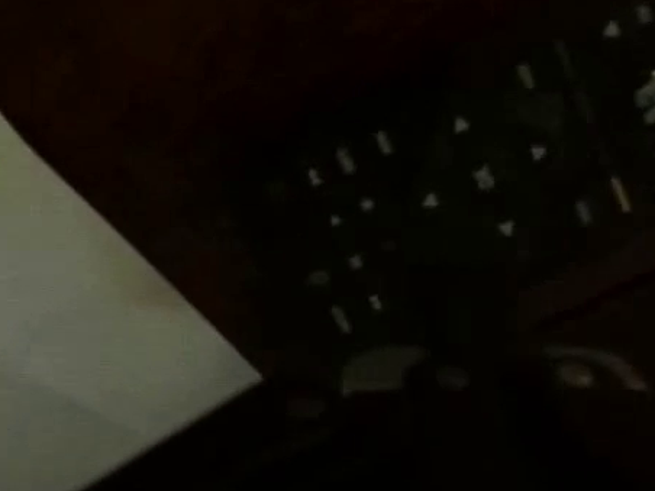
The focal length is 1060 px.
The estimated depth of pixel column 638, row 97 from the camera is 21.7 centimetres.
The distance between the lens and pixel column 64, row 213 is 25.4 centimetres.
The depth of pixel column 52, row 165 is 25.0 centimetres.
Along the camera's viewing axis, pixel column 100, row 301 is 26.2 centimetres out.
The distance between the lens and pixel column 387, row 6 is 24.1 centimetres.
